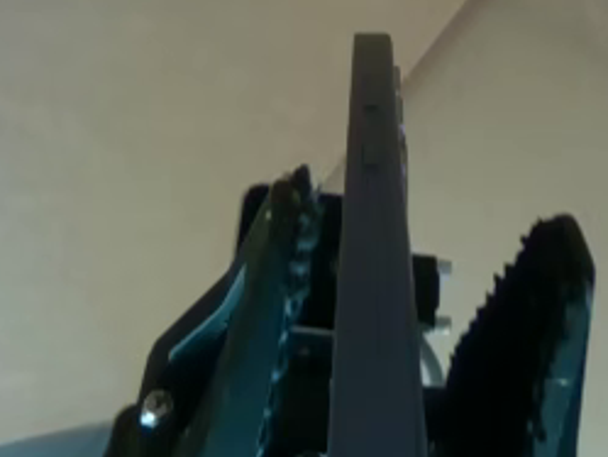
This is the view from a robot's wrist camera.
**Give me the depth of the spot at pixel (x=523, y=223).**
106.5 centimetres

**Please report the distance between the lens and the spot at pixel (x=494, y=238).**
108.2 centimetres

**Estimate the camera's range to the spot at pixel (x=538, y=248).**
13.0 centimetres

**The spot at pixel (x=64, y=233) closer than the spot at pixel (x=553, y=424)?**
No

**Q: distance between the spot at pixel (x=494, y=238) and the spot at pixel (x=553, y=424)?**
98.5 centimetres

